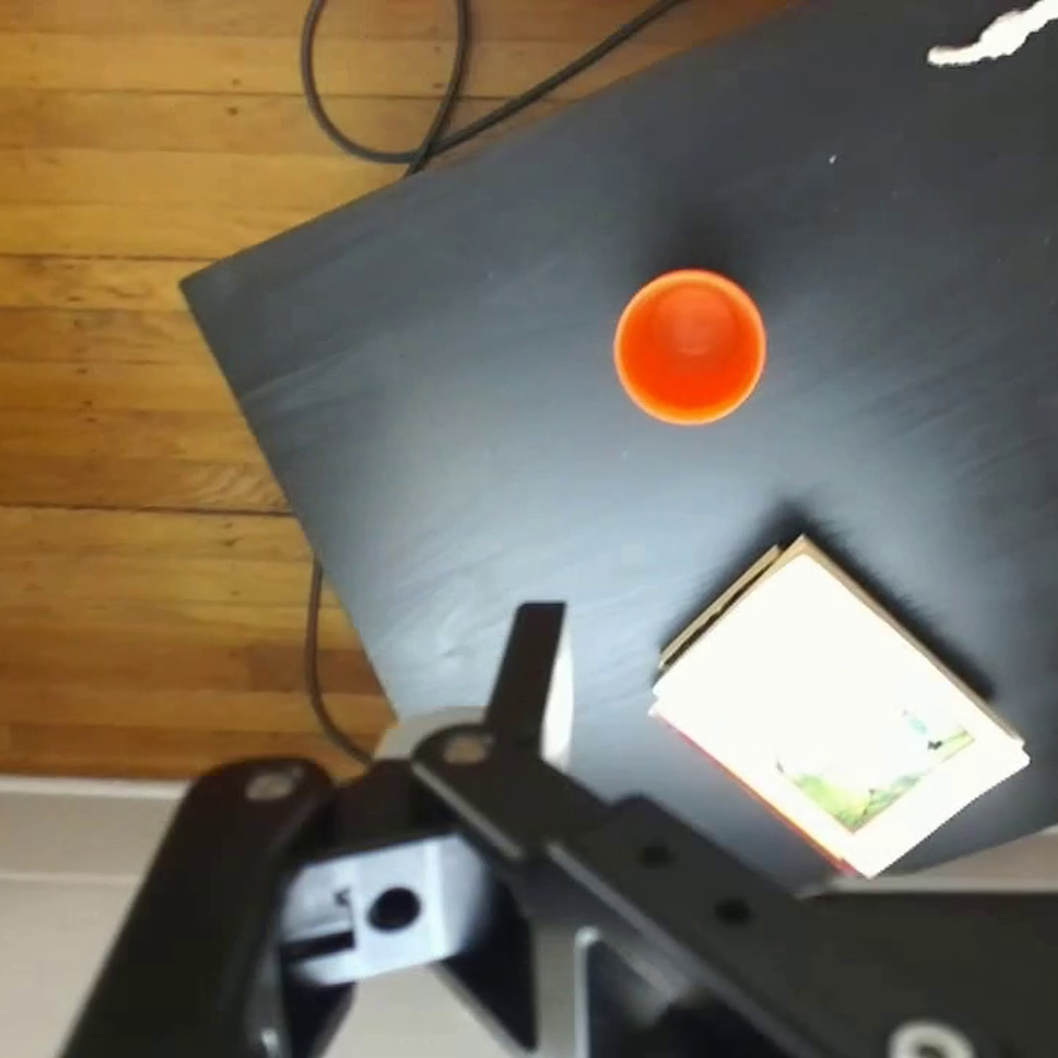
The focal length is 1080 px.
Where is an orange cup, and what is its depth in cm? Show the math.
Position in the image: (686, 343)
Edge pixels: (614, 347), (764, 347)
Apparent size = 764 - 614 = 150 px
Actual size: about 8.2 cm
Depth = focal length * actual size / apparent size = 1080 * 8.2 / 150 = 59.0 cm
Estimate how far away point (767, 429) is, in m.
0.668
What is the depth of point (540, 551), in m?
0.696
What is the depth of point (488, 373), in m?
0.664
